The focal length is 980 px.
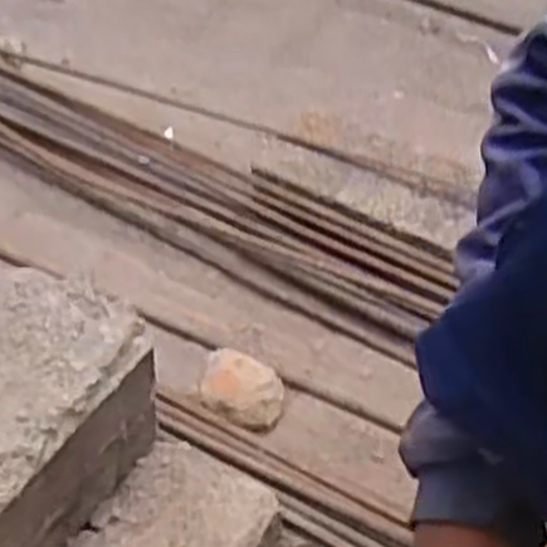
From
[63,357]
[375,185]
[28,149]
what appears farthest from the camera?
[28,149]

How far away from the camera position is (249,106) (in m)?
1.021

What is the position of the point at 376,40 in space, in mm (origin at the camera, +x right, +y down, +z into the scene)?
(115, -259, 1086)

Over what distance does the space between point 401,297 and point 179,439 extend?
217 millimetres

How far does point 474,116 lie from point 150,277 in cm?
36.9

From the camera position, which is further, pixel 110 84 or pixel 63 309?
pixel 110 84

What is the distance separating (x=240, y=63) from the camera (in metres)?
1.053

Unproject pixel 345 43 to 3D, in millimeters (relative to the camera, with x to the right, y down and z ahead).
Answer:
(80, -256, 1086)

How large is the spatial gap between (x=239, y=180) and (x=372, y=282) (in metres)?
0.158

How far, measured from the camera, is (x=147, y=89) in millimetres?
983

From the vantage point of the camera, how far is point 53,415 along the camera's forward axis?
53.6 cm

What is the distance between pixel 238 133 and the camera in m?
0.981

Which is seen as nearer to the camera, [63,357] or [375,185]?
[63,357]

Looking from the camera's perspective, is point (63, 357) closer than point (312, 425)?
Yes

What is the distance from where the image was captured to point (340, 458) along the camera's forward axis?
0.718 m

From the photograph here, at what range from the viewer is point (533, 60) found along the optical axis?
40.0 cm

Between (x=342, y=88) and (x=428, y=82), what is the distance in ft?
0.309

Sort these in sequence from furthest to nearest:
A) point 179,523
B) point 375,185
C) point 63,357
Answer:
point 375,185 > point 179,523 > point 63,357

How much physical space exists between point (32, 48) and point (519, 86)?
770mm

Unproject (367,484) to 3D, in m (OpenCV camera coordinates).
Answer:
(0.068, 0.151, 0.697)

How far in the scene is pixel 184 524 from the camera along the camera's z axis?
0.617 m

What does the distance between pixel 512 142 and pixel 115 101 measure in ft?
2.060

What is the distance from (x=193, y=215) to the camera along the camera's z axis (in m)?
0.886
